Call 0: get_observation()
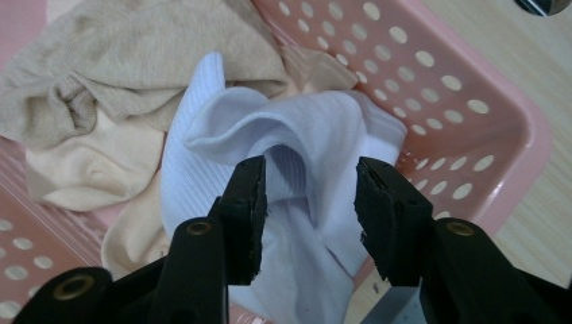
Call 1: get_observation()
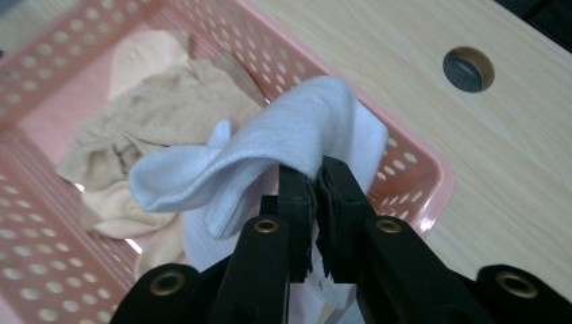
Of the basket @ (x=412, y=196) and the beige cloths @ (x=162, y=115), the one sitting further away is the beige cloths.
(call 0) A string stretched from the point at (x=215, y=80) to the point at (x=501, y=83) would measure 117 mm.
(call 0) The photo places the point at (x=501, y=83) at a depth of 109 mm.
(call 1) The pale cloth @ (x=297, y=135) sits 110 mm from the camera.
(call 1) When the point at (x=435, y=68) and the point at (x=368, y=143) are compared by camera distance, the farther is the point at (x=435, y=68).
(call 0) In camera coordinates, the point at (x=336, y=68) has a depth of 165 mm.
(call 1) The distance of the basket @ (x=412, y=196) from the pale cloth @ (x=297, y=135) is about 106 mm.
